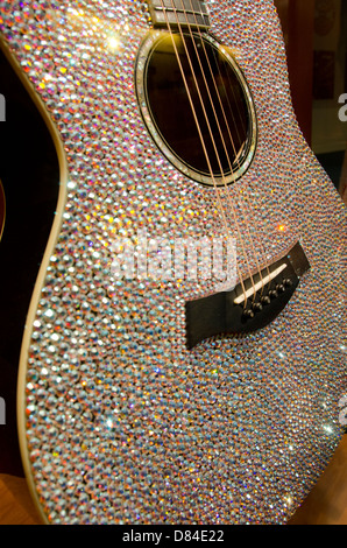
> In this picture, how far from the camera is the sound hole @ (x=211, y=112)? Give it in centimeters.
43.2
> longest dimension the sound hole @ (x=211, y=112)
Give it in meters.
0.113
